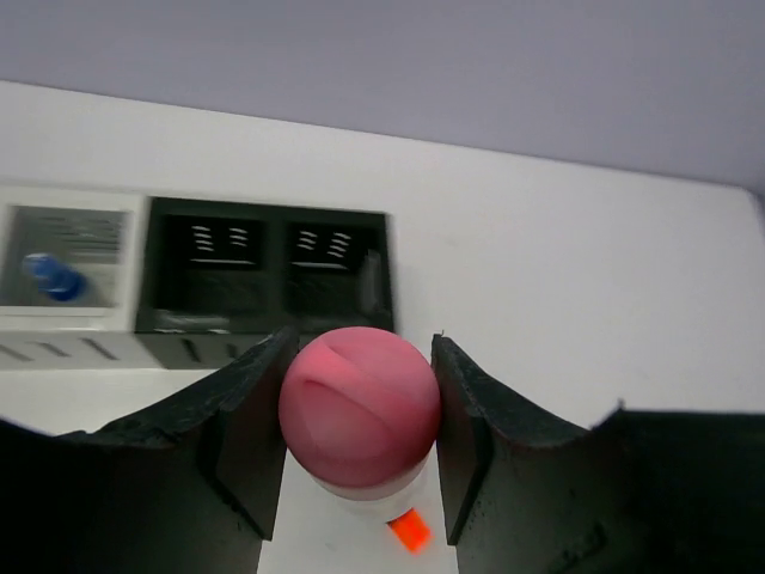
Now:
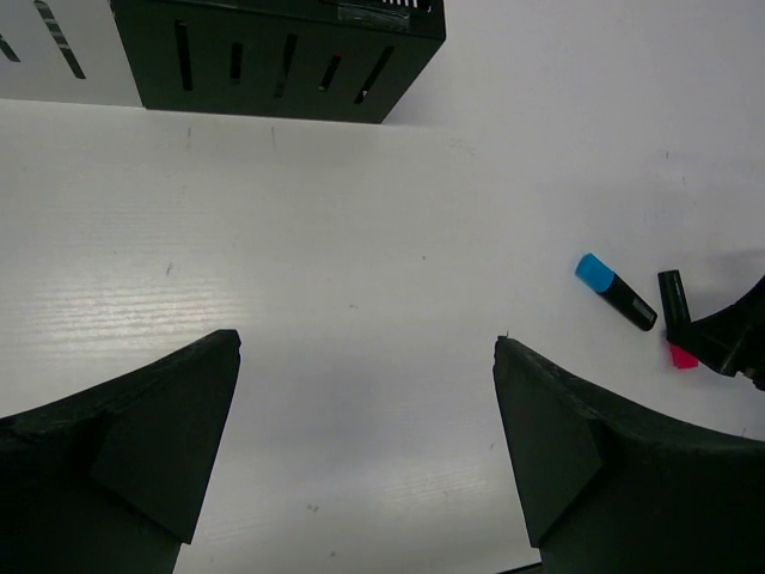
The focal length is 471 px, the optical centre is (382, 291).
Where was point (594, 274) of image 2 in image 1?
hidden
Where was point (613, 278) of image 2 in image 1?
hidden
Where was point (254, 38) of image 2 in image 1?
[243, 341]
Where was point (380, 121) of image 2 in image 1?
hidden
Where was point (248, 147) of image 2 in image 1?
hidden
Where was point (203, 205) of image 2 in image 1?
hidden
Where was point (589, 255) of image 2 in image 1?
hidden
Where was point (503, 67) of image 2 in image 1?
[475, 305]
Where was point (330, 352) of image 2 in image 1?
out of view
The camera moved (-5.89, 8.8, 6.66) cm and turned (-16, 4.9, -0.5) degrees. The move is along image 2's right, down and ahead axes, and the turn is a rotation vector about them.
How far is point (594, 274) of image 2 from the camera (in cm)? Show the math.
Match in image 1: hidden, so can't triangulate
Depth ≈ 45.8 cm
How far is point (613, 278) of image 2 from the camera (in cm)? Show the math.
Match in image 1: hidden, so can't triangulate
Depth ≈ 46.2 cm
